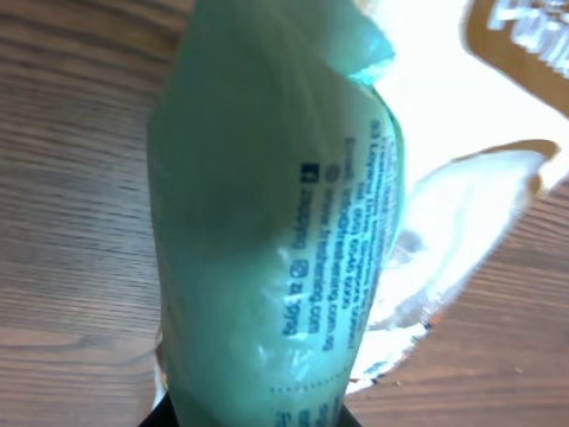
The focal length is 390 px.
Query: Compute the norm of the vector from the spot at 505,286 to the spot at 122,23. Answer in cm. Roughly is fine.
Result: About 22 cm
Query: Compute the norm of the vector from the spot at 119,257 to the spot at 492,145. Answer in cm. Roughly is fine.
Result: About 16 cm
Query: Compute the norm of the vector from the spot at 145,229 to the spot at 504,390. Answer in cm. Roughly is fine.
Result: About 26 cm
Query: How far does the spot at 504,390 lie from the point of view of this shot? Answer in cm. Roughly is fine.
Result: About 27 cm
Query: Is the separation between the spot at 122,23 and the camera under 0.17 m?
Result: Yes
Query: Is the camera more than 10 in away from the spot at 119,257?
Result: No
